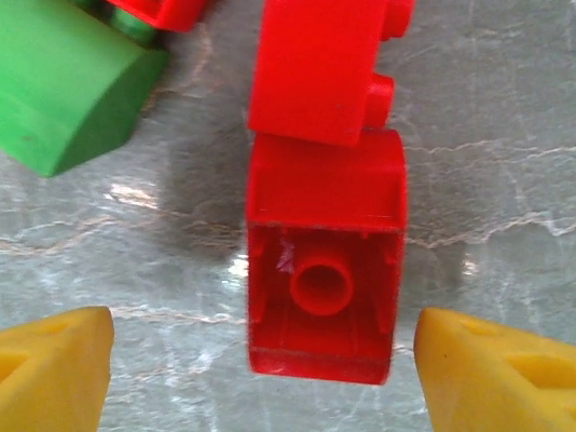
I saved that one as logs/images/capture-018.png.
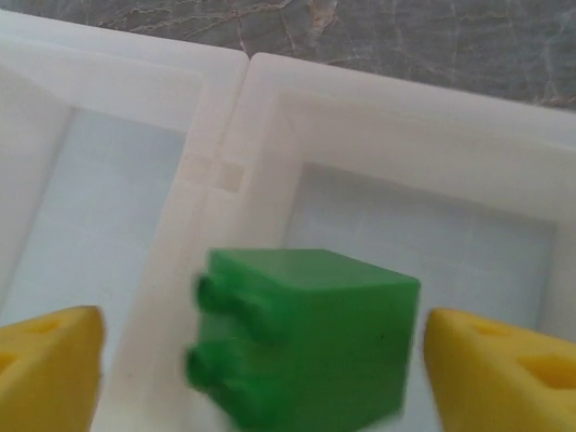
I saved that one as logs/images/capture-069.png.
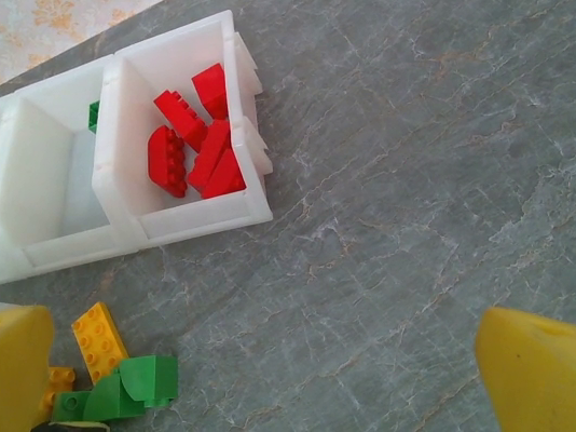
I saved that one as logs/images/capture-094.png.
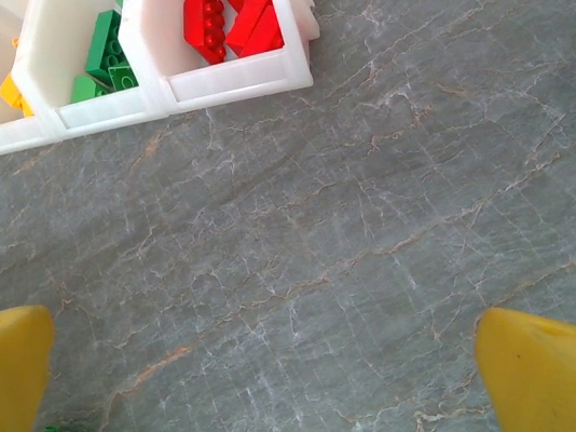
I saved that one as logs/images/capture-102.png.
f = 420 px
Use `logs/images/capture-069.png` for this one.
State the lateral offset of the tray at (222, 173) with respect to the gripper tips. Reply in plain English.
The lateral shift required before the jaws line up with the tray at (222, 173) is 1.1 centimeters left.
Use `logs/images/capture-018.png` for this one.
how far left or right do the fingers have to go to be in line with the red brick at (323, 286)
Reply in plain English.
To be in line with the red brick at (323, 286), the fingertips should slide 1.3 centimeters right.
